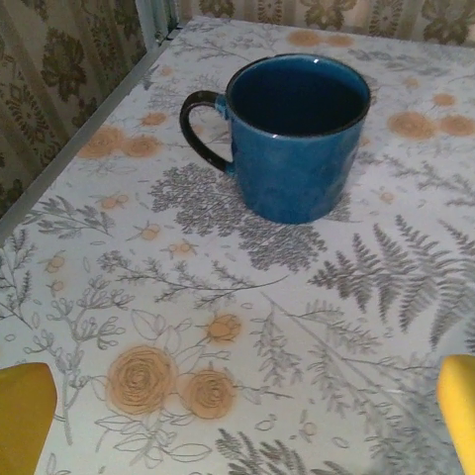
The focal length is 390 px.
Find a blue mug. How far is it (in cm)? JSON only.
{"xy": [299, 139], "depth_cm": 21.3}
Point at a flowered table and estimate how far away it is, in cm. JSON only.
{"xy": [215, 297], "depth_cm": 25.2}
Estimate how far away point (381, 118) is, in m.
0.35
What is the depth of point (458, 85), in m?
0.38
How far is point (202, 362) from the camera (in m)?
0.23
